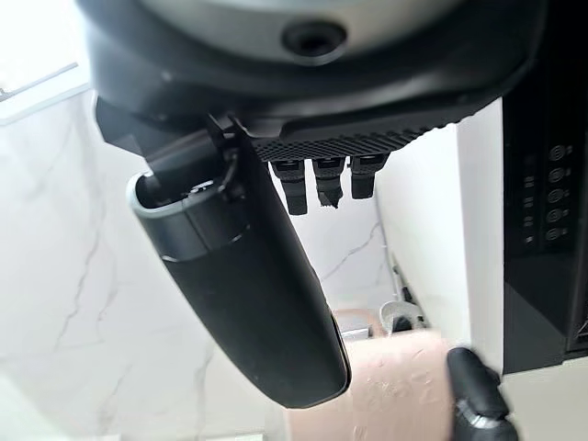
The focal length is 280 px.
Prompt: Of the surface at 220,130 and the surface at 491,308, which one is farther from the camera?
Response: surface at 491,308

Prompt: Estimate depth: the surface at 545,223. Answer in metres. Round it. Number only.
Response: 0.32

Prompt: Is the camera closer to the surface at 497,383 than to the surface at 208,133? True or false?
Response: False.

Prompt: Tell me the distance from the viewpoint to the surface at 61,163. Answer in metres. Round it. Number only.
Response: 0.80

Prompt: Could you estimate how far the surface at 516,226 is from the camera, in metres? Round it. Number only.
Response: 0.33

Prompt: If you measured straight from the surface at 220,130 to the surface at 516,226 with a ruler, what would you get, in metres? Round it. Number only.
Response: 0.38

